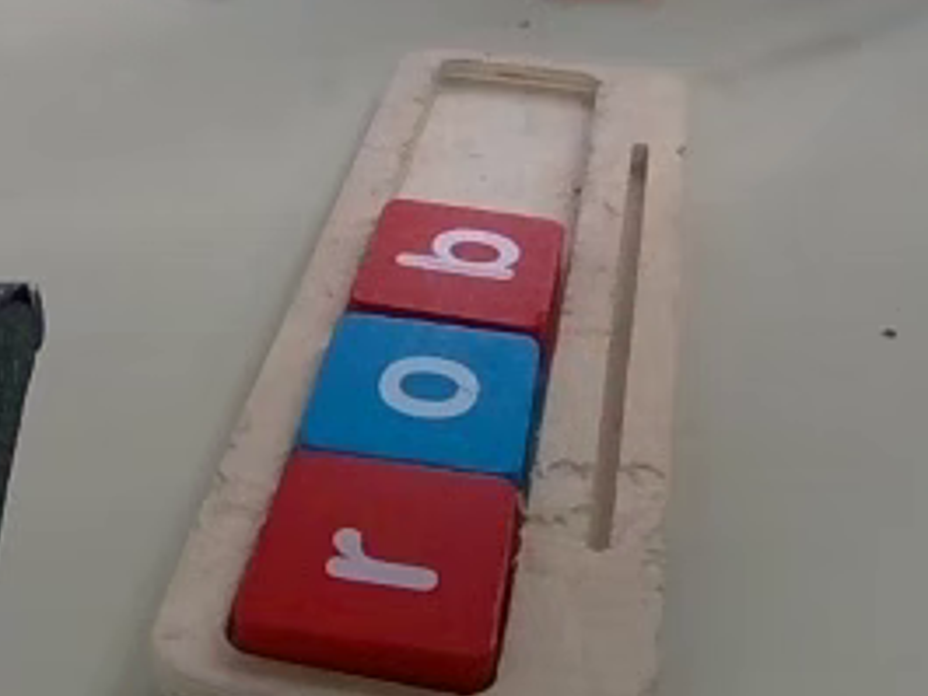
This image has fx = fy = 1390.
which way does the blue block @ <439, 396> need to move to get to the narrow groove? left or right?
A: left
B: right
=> B
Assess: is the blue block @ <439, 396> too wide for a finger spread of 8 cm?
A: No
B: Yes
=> A
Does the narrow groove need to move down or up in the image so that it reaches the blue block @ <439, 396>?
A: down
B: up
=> A
